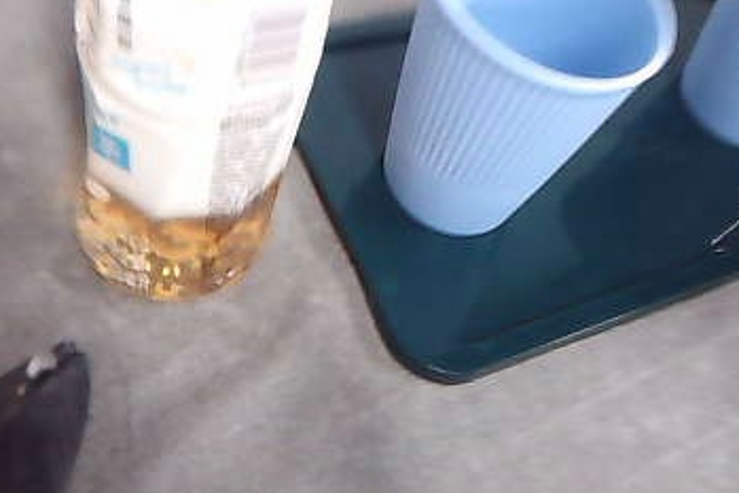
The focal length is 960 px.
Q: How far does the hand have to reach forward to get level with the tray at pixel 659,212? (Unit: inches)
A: Something like 10.4 in.
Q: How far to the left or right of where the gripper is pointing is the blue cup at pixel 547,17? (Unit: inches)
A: For the blue cup at pixel 547,17: 1.4 in to the right.
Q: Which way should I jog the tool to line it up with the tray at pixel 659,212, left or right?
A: It's right for the tray at pixel 659,212.
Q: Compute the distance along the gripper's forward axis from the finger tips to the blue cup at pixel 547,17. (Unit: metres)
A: I'd say 0.240 m.
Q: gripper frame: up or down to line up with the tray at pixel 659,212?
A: In the end effector's frame, pointing straight at the tray at pixel 659,212 requires the gripper to move down.
